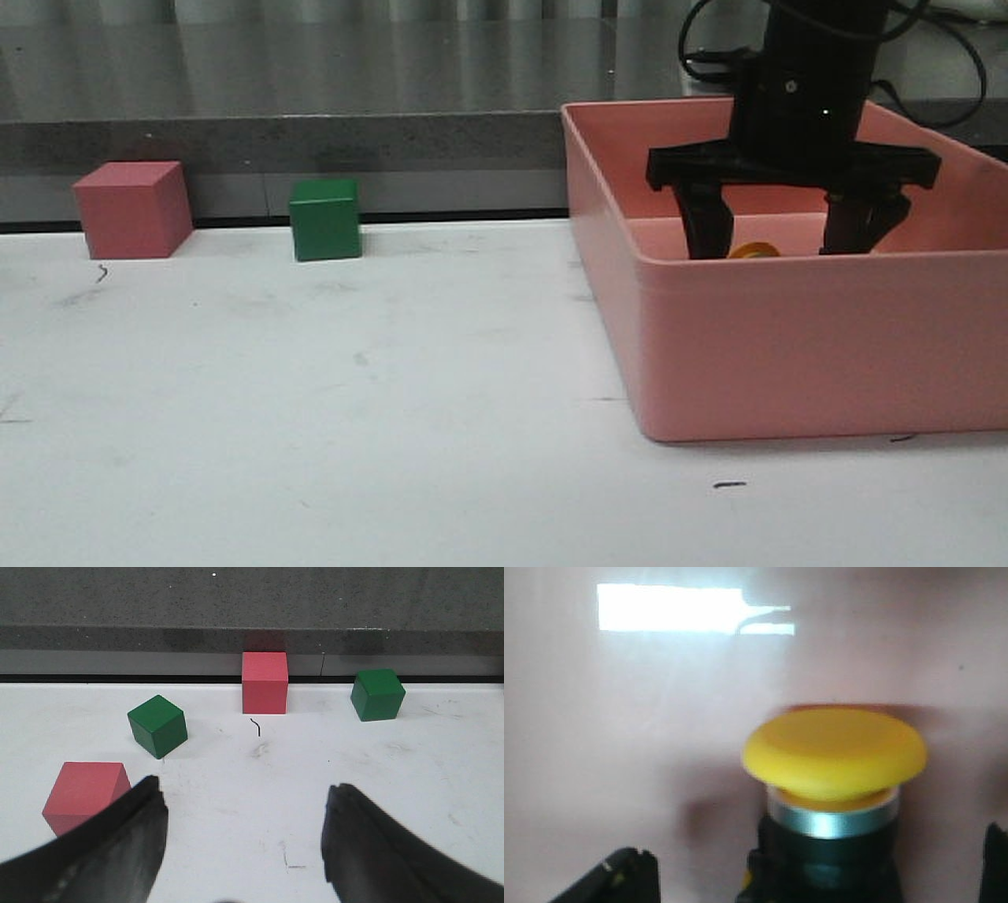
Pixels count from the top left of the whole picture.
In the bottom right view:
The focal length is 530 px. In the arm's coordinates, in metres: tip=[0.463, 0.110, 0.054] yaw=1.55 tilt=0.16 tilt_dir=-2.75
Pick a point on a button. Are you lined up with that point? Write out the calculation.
Button: pixel (834, 760)
Spot straight below the gripper: (819, 884)
Error right in the picture ≈ 0.003 m
Error up in the picture ≈ 0.030 m
Picture right, in the arm's axes = (cos(yaw), sin(yaw)) = (cos(1.55), sin(1.55)) = (0.021, 1.000)
Picture up, in the arm's axes = (-sin(yaw), cos(yaw)) = (-1.000, 0.021)
Move = error right * picture right + error up * picture up = 0.003 * (0.021, 1.000) + 0.030 * (-1.000, 0.021) = (-0.030, 0.004) m
Target = tip + move = (0.463, 0.110) + (-0.030, 0.004) = (0.433, 0.114) m
Distance to move = sqrt((-0.030)^2 + 0.004^2) = 0.030 m
Lined up (within 0.02 m)? 0.030 >= 0.02, so no
